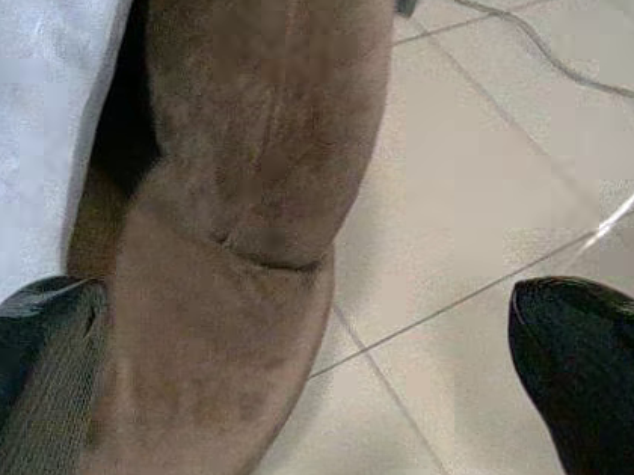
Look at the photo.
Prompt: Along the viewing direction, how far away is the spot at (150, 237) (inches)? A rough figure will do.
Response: roughly 20 in

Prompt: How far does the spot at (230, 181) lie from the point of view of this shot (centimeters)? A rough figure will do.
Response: roughly 44 cm

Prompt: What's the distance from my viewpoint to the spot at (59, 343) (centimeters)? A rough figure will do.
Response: roughly 8 cm

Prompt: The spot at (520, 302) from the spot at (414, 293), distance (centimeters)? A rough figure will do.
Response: roughly 87 cm

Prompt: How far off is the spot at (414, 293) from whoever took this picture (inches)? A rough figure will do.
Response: roughly 38 in

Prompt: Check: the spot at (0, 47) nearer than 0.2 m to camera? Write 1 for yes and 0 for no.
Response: 0

